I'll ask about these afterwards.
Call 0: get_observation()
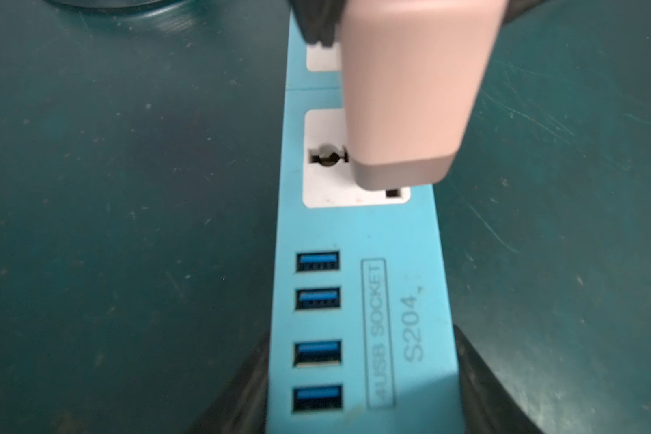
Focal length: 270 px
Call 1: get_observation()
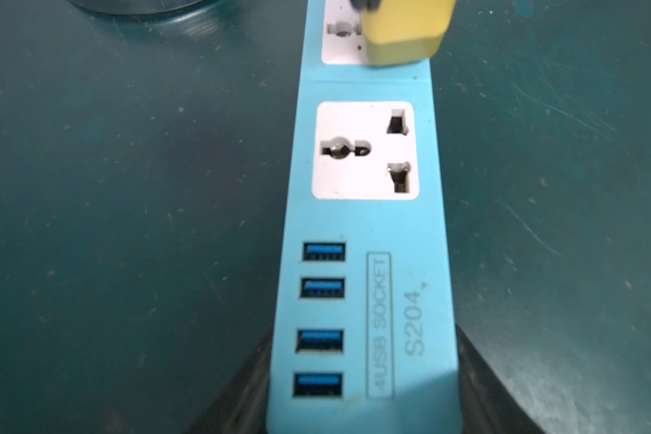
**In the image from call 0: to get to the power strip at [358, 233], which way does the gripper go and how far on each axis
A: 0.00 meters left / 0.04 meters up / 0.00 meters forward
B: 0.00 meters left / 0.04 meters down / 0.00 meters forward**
A: 0.00 meters left / 0.04 meters up / 0.00 meters forward

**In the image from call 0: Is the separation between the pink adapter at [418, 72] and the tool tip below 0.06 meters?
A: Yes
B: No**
B: No

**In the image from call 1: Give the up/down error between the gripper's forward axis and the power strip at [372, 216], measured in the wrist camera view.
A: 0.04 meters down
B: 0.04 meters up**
B: 0.04 meters up

